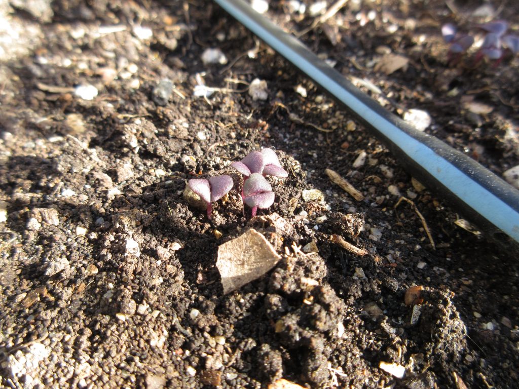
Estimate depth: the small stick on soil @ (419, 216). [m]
0.164 meters
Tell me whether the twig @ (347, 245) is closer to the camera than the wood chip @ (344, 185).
yes
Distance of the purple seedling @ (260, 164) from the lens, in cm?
14.4 centimeters
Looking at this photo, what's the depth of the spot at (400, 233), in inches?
6.3 inches
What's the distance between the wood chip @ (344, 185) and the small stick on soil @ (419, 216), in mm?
26 millimeters
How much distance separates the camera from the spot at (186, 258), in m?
0.146 meters
